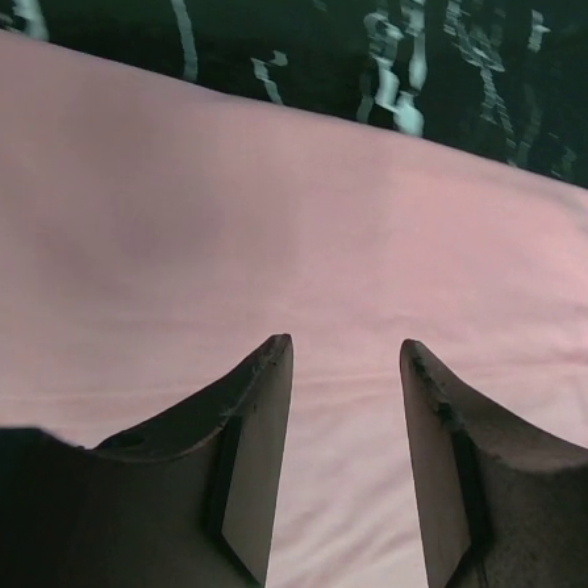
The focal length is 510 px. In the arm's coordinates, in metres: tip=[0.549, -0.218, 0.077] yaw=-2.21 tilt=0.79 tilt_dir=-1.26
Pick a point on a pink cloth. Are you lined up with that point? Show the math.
Pink cloth: pixel (133, 221)
Going straight down, the gripper lands at: (270, 301)
Offset right in the image ≈ -0.047 m
Offset up in the image ≈ 0.033 m
Image right, in the arm's axes = (cos(yaw), sin(yaw)) = (cos(-2.21), sin(-2.21)) = (-0.597, -0.803)
Image up, in the arm's axes = (-sin(yaw), cos(yaw)) = (0.803, -0.597)
Move = offset right * image right + offset up * image up = -0.047 * (-0.597, -0.803) + 0.033 * (0.803, -0.597) = (0.055, 0.018) m
Goal = tip + move = (0.549, -0.218) + (0.055, 0.018) = (0.604, -0.200) m
Distance to move = sqrt(0.055^2 + 0.018^2) = 0.058 m
Lined up (within 0.02 m)? 0.058 >= 0.02, so no
